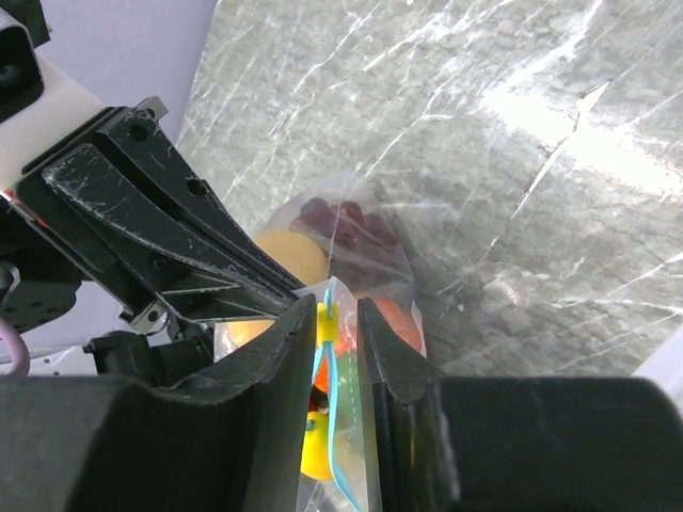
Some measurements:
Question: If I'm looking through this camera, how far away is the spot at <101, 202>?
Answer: Around 16.5 centimetres.

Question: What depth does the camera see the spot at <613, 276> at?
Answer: Around 25.1 centimetres.

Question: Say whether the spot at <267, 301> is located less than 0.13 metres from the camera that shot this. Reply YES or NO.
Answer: NO.

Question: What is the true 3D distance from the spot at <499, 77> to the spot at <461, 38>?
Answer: Around 4.8 centimetres.

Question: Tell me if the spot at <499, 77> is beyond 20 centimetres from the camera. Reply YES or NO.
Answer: YES.

